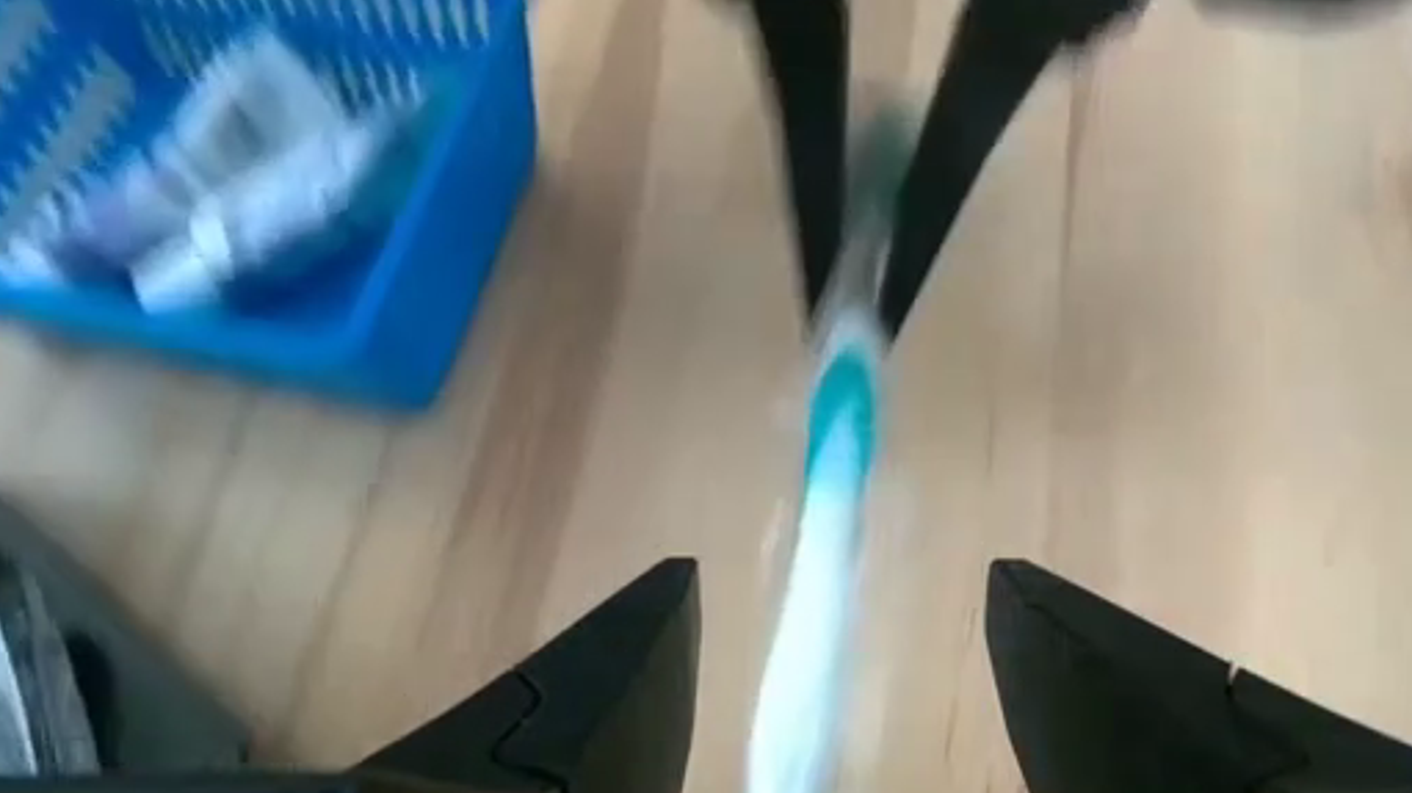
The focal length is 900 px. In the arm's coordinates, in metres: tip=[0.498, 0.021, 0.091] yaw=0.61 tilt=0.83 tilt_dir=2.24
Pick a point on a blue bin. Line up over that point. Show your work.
Blue bin: at (45, 40)
Going straight down, the gripper lands at: (845, 737)
Offset right in the picture: about -0.207 m
Offset up in the picture: about 0.174 m
Picture right, in the arm's axes = (cos(yaw), sin(yaw)) = (cos(0.61), sin(0.61)) = (0.820, 0.573)
Picture up, in the arm's axes = (-sin(yaw), cos(yaw)) = (-0.573, 0.820)
Move = offset right * picture right + offset up * picture up = -0.207 * (0.820, 0.573) + 0.174 * (-0.573, 0.820) = (-0.269, 0.024) m
New position = tip + move = (0.498, 0.021) + (-0.269, 0.024) = (0.229, 0.045) m
Length of the move = sqrt((-0.269)^2 + 0.024^2) = 0.270 m
Already lined up (within 0.02 m)? 0.270 >= 0.02, so no
